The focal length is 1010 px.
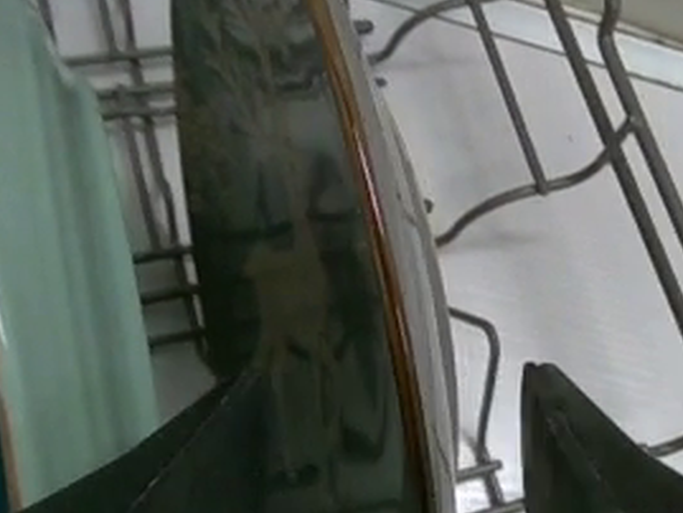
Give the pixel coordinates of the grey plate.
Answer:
[298,278]

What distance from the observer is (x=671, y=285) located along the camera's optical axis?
0.32 meters

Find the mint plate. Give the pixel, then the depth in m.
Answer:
[57,255], 0.156 m

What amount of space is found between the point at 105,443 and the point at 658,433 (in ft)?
0.85

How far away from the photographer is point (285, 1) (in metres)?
0.17

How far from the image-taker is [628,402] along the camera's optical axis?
0.36 meters

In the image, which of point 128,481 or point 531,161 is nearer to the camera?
point 128,481

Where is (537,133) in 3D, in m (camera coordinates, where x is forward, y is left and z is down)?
(0.409, -0.081, -0.051)

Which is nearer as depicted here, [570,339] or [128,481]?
[128,481]

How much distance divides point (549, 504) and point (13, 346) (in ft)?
0.25

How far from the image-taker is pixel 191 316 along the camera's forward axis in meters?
0.35

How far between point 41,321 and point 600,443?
0.270ft

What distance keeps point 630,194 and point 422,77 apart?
113 mm

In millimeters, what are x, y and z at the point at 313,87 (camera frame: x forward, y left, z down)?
(163, 4, -27)

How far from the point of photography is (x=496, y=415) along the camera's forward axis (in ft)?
1.16

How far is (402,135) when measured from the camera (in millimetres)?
396

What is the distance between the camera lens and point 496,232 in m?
0.39

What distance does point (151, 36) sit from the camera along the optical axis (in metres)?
0.39
